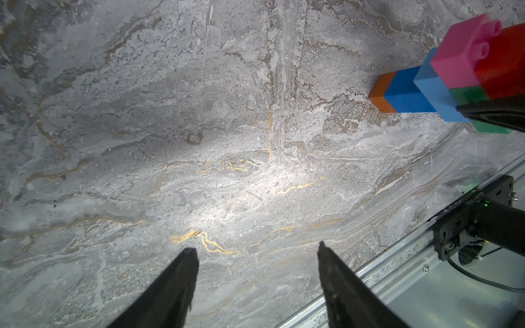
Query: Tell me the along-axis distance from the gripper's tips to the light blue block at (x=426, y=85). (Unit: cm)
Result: approximately 10.1 centimeters
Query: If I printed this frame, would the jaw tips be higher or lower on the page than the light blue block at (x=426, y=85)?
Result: lower
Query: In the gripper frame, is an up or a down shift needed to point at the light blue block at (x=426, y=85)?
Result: up
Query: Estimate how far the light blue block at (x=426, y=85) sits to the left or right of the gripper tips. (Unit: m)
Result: right by 0.142 meters
